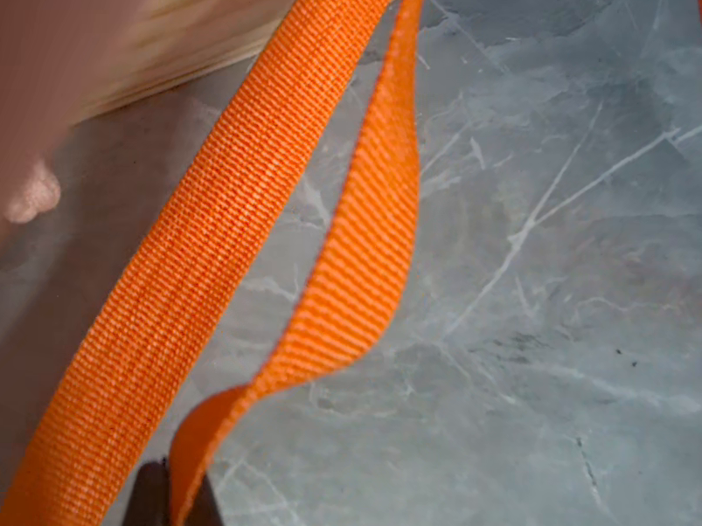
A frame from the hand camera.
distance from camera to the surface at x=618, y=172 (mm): 255
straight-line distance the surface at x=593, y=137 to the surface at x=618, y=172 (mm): 15
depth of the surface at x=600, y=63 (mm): 268
